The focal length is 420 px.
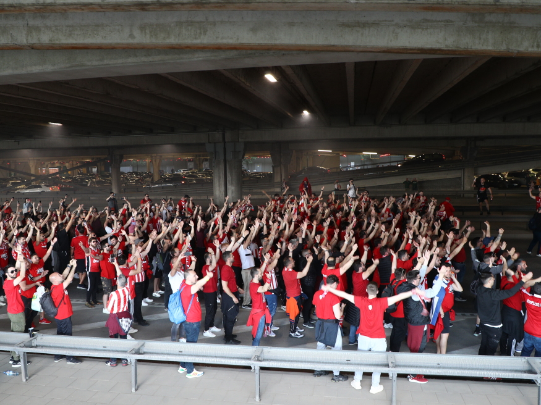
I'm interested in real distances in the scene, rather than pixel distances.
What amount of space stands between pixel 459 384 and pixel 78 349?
203 inches

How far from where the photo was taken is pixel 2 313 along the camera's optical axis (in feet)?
30.1

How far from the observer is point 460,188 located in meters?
35.3

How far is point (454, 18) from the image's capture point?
17.1 feet

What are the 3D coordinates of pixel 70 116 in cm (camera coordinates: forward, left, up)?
(1805, 863, 372)

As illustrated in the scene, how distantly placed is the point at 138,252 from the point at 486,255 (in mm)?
6066

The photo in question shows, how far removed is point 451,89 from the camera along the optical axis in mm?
15519

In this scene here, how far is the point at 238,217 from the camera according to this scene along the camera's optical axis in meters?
12.7

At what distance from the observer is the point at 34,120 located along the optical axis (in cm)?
1831

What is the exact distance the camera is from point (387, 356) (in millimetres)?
5276

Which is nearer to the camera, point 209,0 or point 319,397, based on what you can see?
point 209,0

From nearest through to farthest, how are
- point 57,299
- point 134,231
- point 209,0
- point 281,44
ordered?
point 209,0 → point 281,44 → point 57,299 → point 134,231

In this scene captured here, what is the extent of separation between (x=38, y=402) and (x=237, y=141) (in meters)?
20.6

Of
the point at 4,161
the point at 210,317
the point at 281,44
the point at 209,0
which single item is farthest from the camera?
the point at 4,161

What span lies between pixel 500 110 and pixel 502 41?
595 inches

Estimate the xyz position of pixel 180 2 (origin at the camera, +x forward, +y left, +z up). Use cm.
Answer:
(449, 96, 214)

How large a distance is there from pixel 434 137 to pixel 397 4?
65.5 feet

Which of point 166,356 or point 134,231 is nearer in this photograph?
point 166,356

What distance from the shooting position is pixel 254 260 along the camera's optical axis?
393 inches

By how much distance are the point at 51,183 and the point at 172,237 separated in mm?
47156

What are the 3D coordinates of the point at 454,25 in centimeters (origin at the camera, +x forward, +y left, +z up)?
(525, -226, 219)

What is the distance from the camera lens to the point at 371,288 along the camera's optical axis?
5.65m
